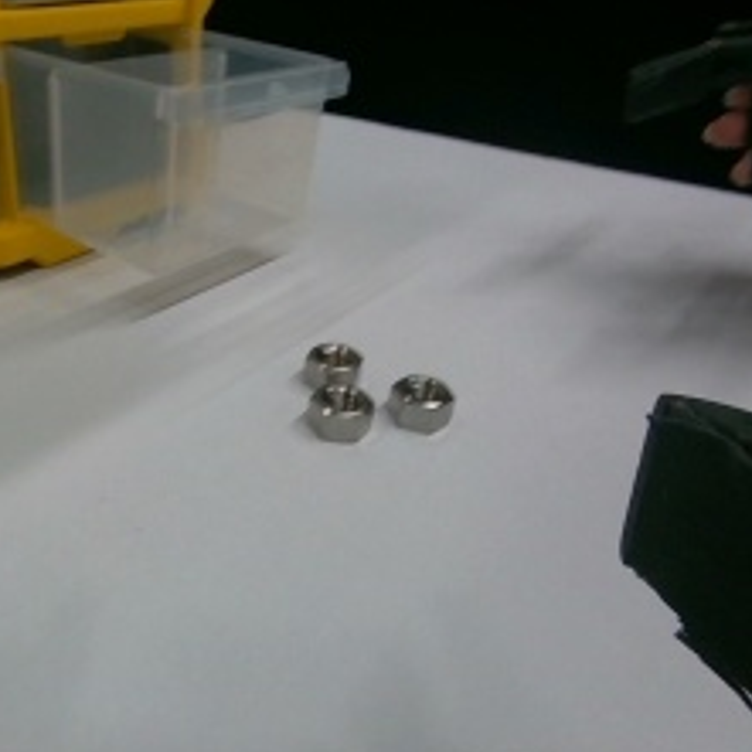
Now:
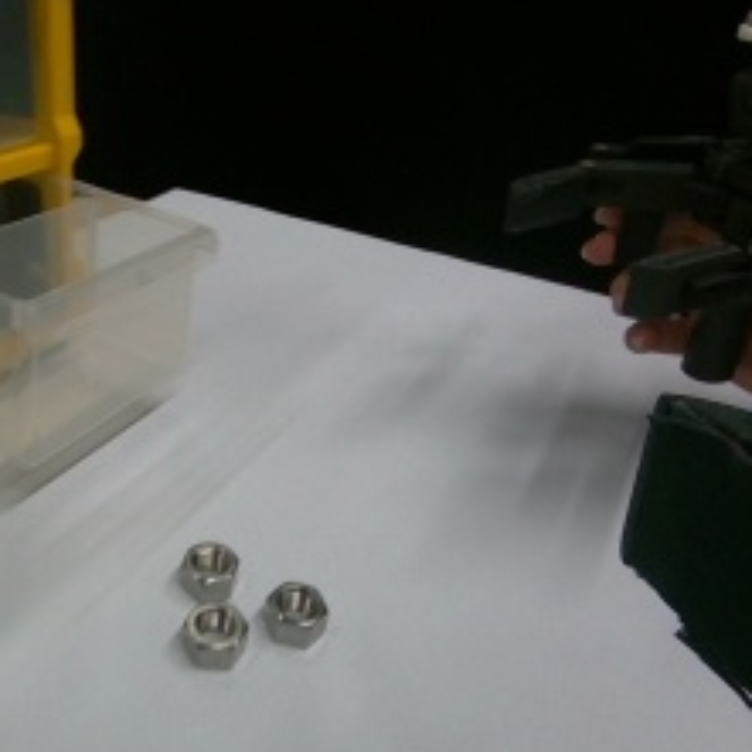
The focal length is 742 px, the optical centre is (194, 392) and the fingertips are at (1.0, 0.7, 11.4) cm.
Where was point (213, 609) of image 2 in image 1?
[339, 387]
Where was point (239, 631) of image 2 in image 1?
[365, 408]
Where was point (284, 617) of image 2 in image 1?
[410, 399]
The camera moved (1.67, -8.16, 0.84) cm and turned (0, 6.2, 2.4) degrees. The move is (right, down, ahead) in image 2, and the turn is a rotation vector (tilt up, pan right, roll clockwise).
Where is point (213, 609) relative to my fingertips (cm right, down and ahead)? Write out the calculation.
Match in image 1: (339, 387)
Lens distortion: small
Without the rotation = (339, 387) rotated by (0, -6.2, -2.4) degrees = (257, 383)
Parallax in y = 383 - 609 = -226 px
Pixels from centre = 383 - 392 = -9 px
Depth = (focal length * move down - pixels from centre * move ahead) / parallax = (742 * (-8.16) - (-9) * 0.84) / (-226) = (-6054.72 - (-7.56)) / (-226) = -6047.16 / (-226) = 26.8 cm
Right of the camera = (x - centre x) * depth / focal length = (213 - 194) * 26.8 / 742 = 0.7 cm
Down from the camera = (y - centre y) * depth / focal length = (609 - 392) * 26.8 / 742 = 7.8 cm
From the fingertips = (right, down, depth) - fingertips = (0.7, 7.8, 26.8) - (1.0, 0.7, 11.4) = (-0.3, 7.1, 15.4) cm
Between the fingers? no
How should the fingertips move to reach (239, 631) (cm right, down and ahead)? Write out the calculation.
Match in image 1: (365, 408)
Lens distortion: small
Without the rotation = (365, 408) rotated by (0, -6.2, -2.4) degrees = (283, 402)
Parallax in y = 402 - 631 = -229 px
Pixels from centre = 402 - 392 = 10 px
Depth = (focal length * move down - pixels from centre * move ahead) / parallax = (742 * (-8.16) - 10 * 0.84) / (-229) = (-6054.72 - 8.4) / (-229) = -6063.12 / (-229) = 26.5 cm
Right of the camera = (x - centre x) * depth / focal length = (239 - 194) * 26.5 / 742 = 1.6 cm
Down from the camera = (y - centre y) * depth / focal length = (631 - 392) * 26.5 / 742 = 8.5 cm
From the fingertips = (right, down, depth) - fingertips = (1.6, 8.5, 26.5) - (1.0, 0.7, 11.4) = (0.6, 7.8, 15.1) cm
Between the fingers? no
